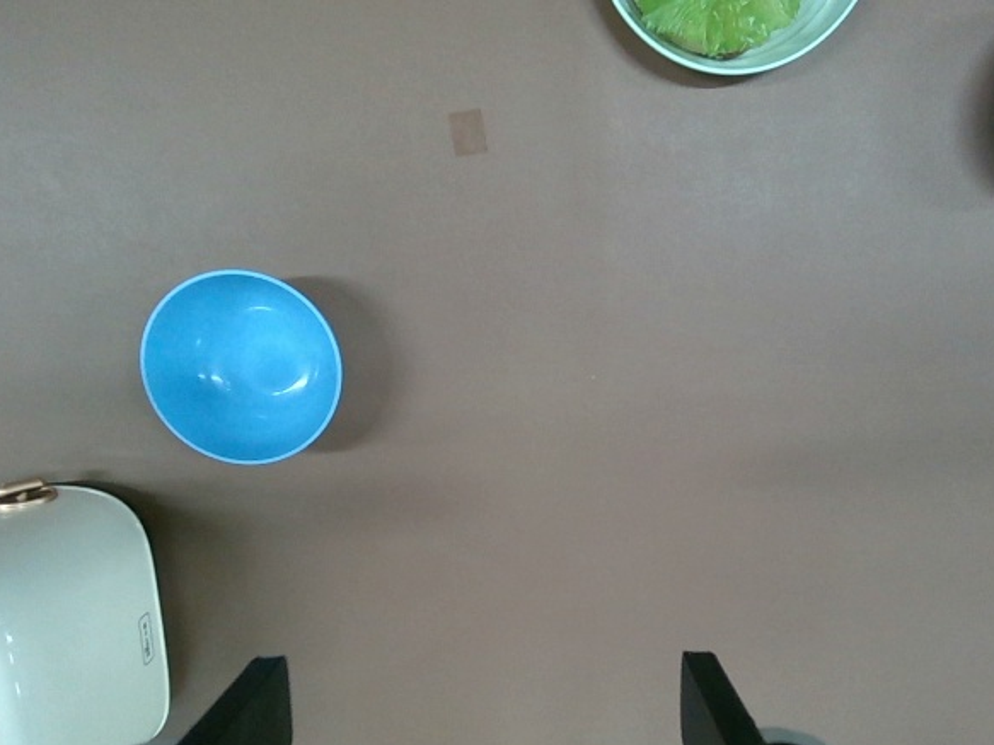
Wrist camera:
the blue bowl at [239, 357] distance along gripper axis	33.2 centimetres
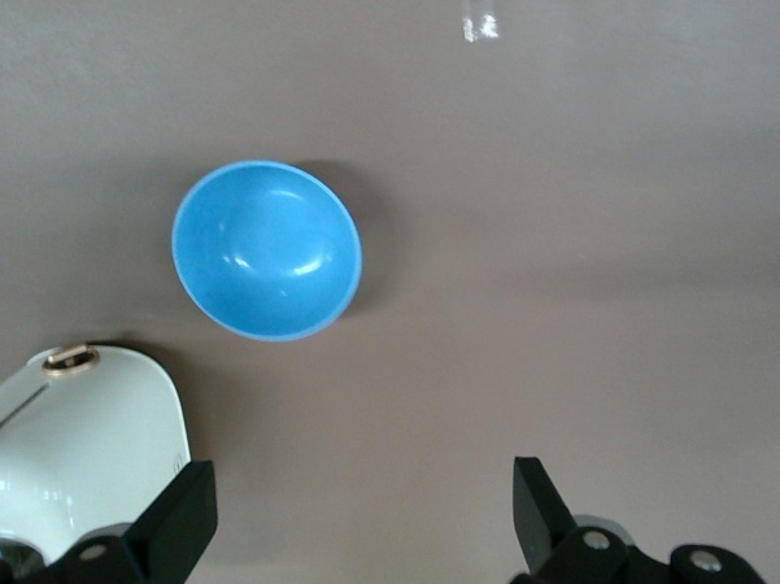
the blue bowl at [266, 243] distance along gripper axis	24.5 centimetres
